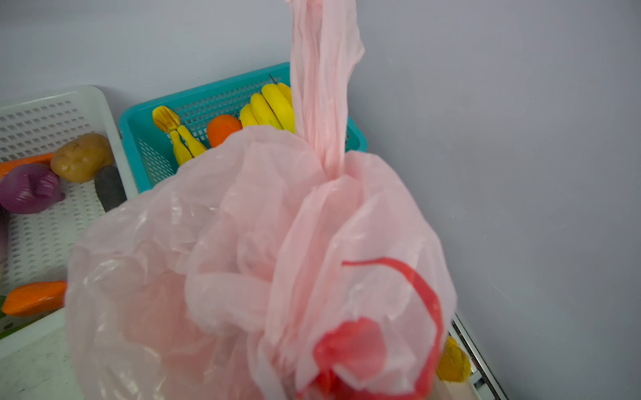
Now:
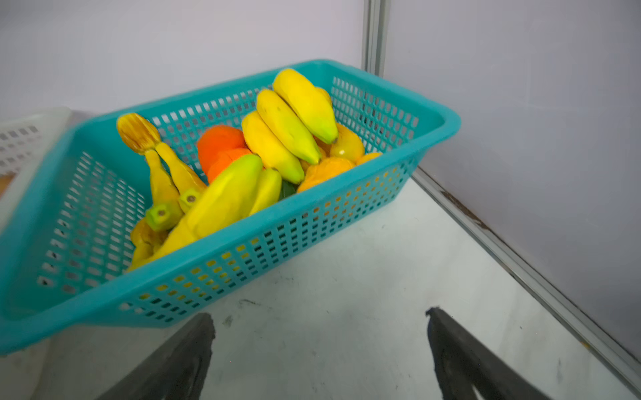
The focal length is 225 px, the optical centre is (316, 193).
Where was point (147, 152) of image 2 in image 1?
[172, 132]
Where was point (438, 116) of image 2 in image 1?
[357, 139]
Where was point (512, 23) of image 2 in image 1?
[401, 95]
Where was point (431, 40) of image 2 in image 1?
[368, 74]
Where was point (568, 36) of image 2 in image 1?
[416, 116]
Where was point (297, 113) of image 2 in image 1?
[280, 124]
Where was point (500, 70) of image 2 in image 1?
[394, 115]
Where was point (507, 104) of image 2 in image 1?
[394, 134]
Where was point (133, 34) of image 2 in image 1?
[150, 34]
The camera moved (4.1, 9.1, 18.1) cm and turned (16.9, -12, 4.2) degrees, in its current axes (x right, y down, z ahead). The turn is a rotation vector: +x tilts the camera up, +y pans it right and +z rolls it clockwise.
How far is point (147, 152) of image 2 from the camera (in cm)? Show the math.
Same point in image 1: (172, 132)
Lens distortion: small
Corrected for the turn = (172, 132) rotated by (-16.9, 12, -4.2) degrees = (233, 210)
Disparity in x = 233 - 147 = 86 px
Pixels from centre = 233 - 316 = -83 px
Depth = (focal length × move right - pixels from centre × move ahead) / disparity = (225 × 4.1 - (-83) × 18.1) / 86 = (922.5 - (-1502.3)) / 86 = 2424.8 / 86 = 28.2 cm
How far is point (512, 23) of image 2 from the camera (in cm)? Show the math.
Same point in image 1: (401, 95)
Lens distortion: small, but non-square pixels can throw off triangulation
Depth ≈ 21.1 cm
